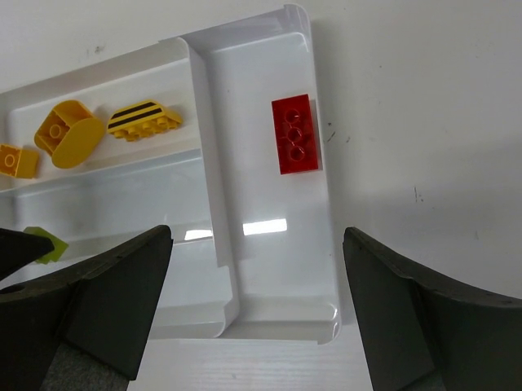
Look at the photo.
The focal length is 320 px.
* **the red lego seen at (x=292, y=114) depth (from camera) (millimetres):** 267
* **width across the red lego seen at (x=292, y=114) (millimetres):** 31
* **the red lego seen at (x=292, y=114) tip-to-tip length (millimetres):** 62
